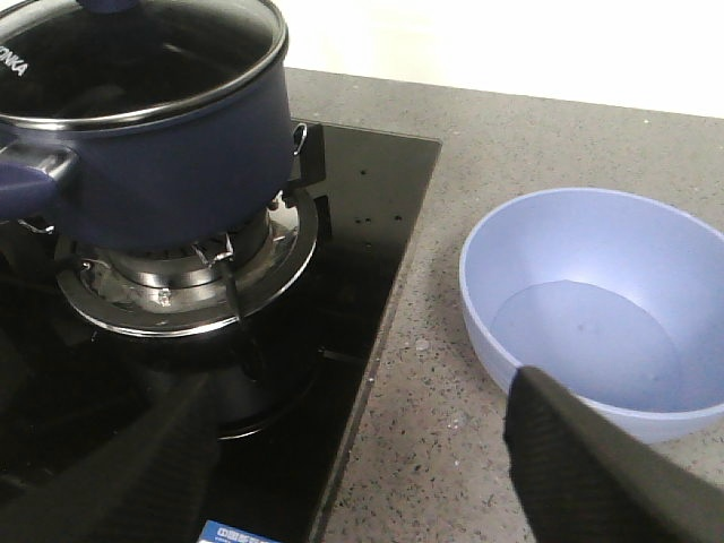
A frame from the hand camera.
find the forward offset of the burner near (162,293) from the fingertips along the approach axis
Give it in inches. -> 9.0 inches
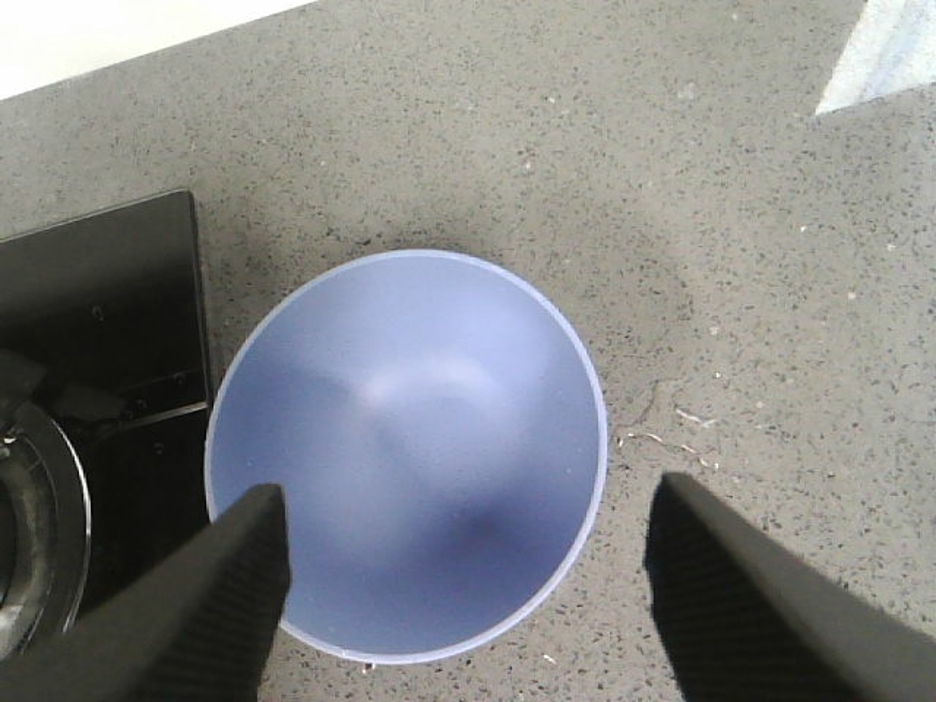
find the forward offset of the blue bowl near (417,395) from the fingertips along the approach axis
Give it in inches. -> 8.1 inches
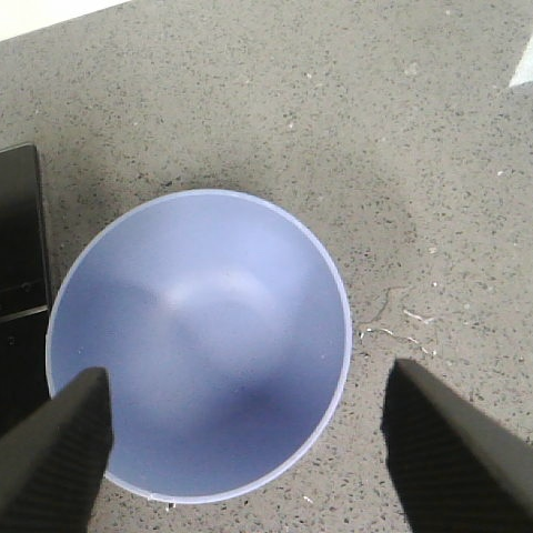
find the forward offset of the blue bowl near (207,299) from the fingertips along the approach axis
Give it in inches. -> 8.1 inches
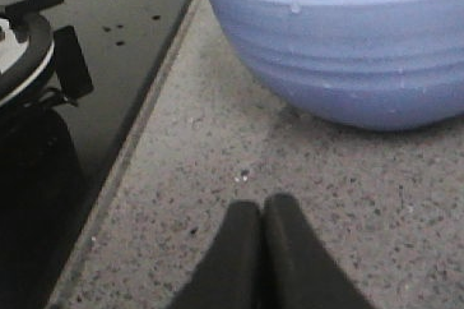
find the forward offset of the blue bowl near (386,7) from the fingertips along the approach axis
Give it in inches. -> 3.2 inches
